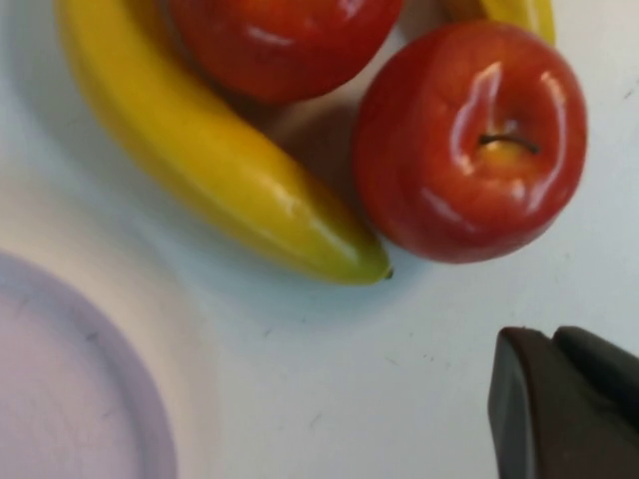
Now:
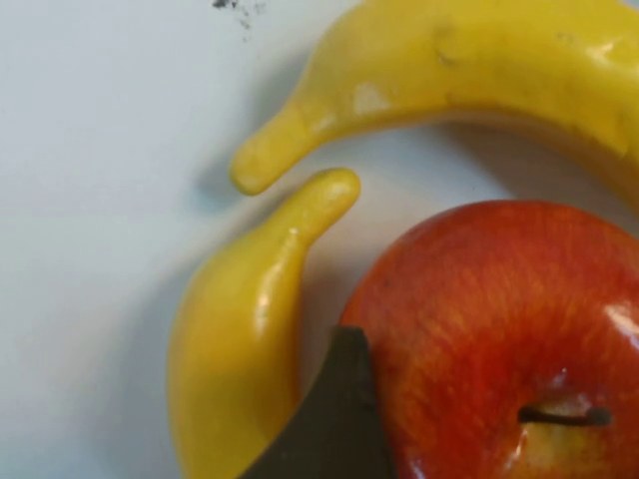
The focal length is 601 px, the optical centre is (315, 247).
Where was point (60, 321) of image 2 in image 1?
out of view
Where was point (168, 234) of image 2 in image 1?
out of view
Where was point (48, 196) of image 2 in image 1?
out of view
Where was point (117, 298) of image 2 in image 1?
out of view
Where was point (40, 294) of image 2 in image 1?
out of view
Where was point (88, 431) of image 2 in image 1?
out of view
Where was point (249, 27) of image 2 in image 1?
out of view
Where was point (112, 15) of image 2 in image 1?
out of view
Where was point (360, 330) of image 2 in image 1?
on the gripper
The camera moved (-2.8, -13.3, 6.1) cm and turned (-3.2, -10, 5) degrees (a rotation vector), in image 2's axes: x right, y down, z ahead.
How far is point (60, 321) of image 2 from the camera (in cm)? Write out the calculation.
Match in image 1: out of view, so can't triangulate
Estimated depth ~ 19.2 cm
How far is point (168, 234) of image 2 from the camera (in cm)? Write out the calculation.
Match in image 1: out of view, so can't triangulate
Estimated depth ~ 18.9 cm
